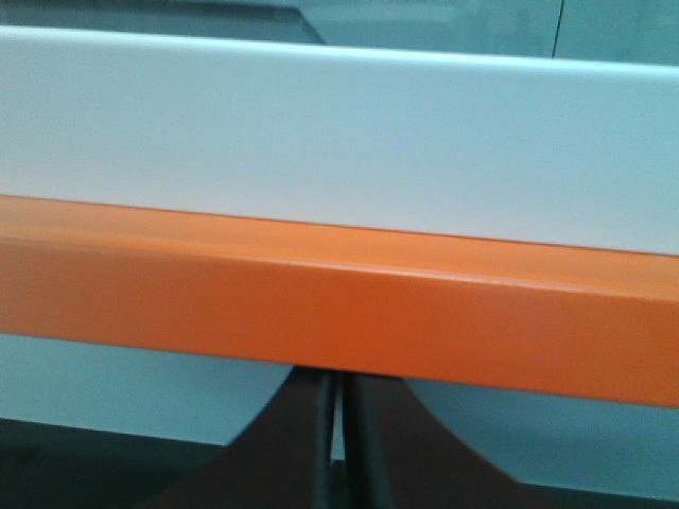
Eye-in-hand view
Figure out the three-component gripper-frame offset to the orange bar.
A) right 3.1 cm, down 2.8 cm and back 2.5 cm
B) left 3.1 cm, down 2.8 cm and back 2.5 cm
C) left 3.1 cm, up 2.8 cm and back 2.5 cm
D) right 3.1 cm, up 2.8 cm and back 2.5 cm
D

